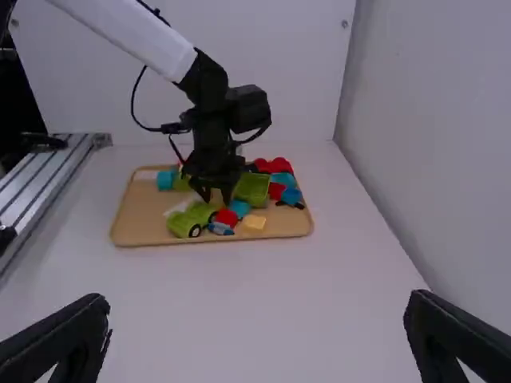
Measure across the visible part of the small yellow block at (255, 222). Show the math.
True span ≈ 4.2 cm
Edge pixels: (242, 219), (264, 224)
Span in the image = √((264 - 242)² + (224 - 219)²) = 23 px
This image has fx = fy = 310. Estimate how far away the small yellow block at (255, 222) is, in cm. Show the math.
Depth = focal length × true span / span in the image = 310 × 4.2 / 23 = 56.6 cm
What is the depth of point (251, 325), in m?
0.440
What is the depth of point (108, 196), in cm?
67.0
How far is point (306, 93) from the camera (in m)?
0.826
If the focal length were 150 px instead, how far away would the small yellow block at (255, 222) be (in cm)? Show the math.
Depth = focal length × true span / span in the image = 150 × 4.2 / 23 = 27.4 cm
